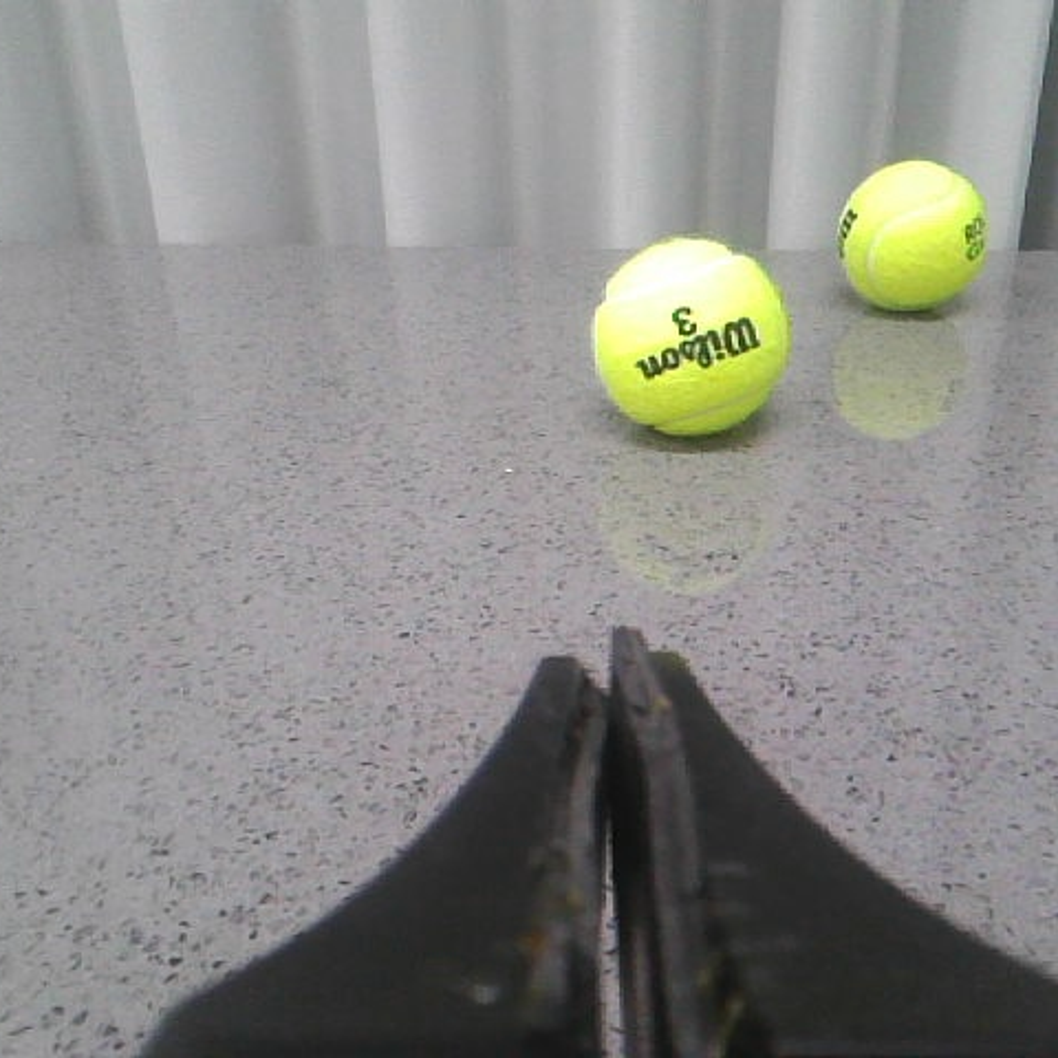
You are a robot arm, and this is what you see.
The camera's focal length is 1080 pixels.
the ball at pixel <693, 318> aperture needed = 0.064 m
